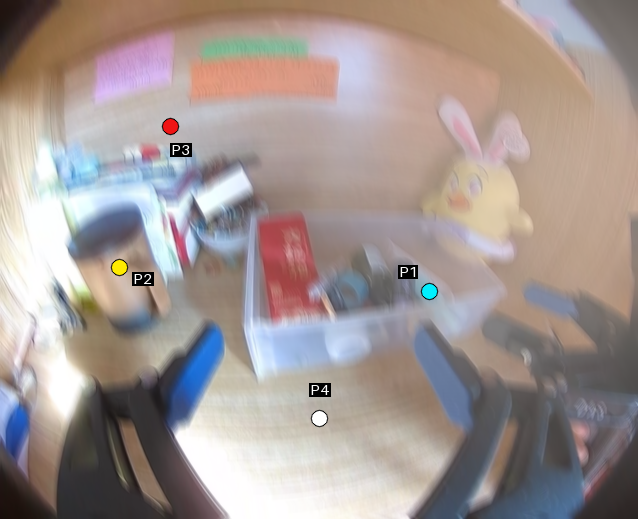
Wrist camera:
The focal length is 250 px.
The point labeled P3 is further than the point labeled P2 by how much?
~10.9 centimeters
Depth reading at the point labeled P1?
~25.2 centimeters
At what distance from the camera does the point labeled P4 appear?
~17.0 centimeters
